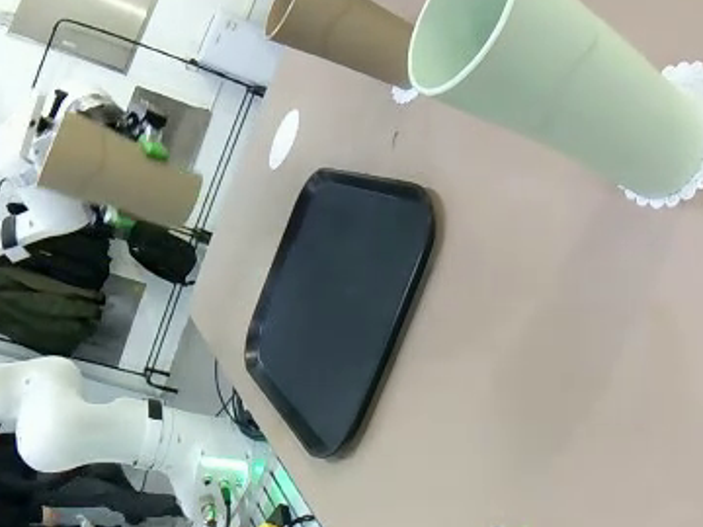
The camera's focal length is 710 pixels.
Roughly how far is the spot at pixel (x=520, y=235) from the spot at pixel (x=676, y=449) in the actual scene? Say it as you would aloud.

two hundred nine millimetres

Check if the spot at pixel (x=342, y=194) is closer to camera than the spot at pixel (x=676, y=449).

no

Tell me the distance from the camera to the spot at pixel (x=51, y=14). Say it as you would aloud.

three thousand eight hundred eighty-nine millimetres

